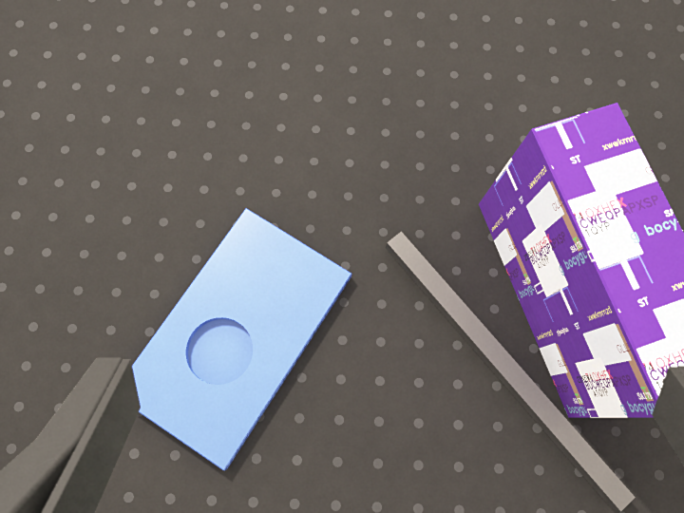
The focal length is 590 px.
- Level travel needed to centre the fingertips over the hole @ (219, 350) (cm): 7.2cm
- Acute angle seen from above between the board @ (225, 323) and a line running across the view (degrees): 58 degrees
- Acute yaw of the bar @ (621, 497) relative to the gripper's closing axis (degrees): 50 degrees
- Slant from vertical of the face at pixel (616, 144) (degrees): 90 degrees
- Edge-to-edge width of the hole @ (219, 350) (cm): 3.3cm
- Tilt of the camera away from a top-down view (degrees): 15 degrees
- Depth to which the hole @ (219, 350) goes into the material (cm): 0.5cm
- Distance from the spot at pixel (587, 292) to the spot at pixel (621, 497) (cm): 11.2cm
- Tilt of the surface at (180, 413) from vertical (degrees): 90 degrees
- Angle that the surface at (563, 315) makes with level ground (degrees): 90 degrees
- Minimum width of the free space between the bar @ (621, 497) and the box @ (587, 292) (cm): 0.4cm
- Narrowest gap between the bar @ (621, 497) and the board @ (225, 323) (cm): 2.5cm
